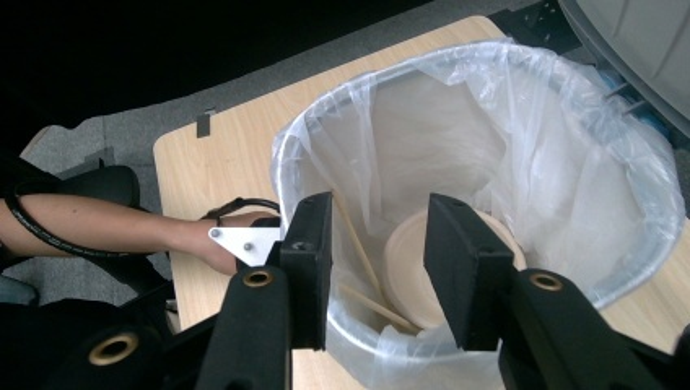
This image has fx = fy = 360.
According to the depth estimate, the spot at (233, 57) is 1.234 m from the camera.
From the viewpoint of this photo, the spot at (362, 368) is 0.171 m away.
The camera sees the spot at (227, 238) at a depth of 0.285 m.
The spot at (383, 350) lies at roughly 0.163 m from the camera.
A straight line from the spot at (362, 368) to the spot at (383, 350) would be 0.017 m long.
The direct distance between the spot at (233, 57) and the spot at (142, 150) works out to 0.557 m.
